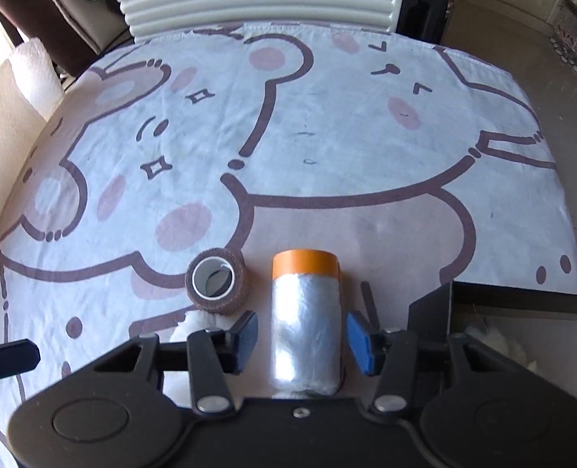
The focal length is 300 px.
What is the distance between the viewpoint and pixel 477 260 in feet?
0.694

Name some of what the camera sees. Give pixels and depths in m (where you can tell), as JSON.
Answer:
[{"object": "black box", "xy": [542, 306], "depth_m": 0.155}, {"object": "orange tape band", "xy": [305, 265]}]

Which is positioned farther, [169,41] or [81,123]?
[169,41]

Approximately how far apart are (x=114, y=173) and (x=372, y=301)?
27.6 centimetres

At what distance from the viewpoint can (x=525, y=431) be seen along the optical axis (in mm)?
35

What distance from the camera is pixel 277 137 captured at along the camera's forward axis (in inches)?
10.71

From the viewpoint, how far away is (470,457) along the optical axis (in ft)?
0.112

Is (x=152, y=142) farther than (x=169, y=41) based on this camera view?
No

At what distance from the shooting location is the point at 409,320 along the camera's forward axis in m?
0.193

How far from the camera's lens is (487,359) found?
0.067 m

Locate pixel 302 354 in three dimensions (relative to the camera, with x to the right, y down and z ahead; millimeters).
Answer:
(7, 68, 160)

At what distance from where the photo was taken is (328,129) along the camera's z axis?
27.2 cm

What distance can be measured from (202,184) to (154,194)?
1.92 inches

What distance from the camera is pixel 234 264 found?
0.200m

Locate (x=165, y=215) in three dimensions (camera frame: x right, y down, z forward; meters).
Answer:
(-0.108, -0.017, 0.248)

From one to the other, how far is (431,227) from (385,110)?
0.134 metres

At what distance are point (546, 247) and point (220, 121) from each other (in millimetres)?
348

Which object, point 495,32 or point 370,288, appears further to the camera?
point 495,32
